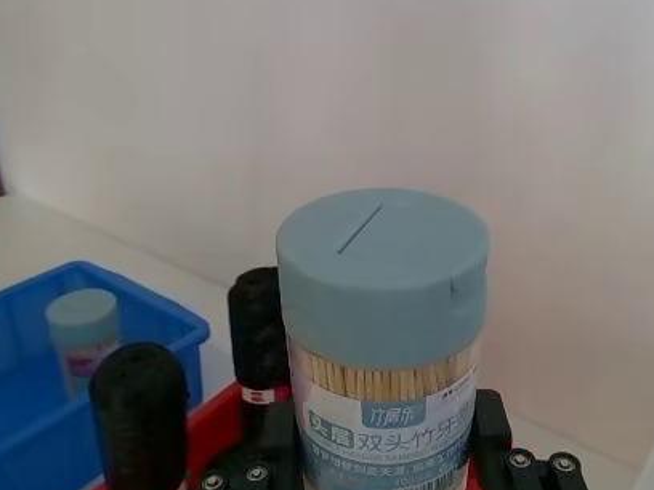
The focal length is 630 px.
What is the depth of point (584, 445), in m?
0.472
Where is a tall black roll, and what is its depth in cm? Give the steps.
Position in the image: (138, 386)
Edges: (104, 474), (185, 474)
Size in the image = 185 - 104 = 81 px
Physical size: about 3.6 cm
Depth = focal length * physical size / size in the image = 630 * 3.6 / 81 = 28.0 cm
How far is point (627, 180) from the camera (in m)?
0.386
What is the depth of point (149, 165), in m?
0.660
